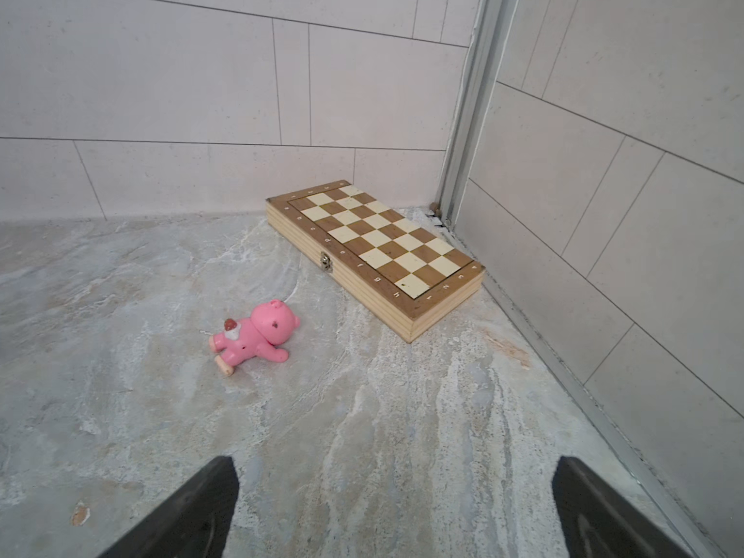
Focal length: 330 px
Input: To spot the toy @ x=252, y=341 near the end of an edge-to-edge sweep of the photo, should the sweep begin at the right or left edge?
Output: Right
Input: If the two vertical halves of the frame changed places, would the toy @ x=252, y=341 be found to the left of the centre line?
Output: No
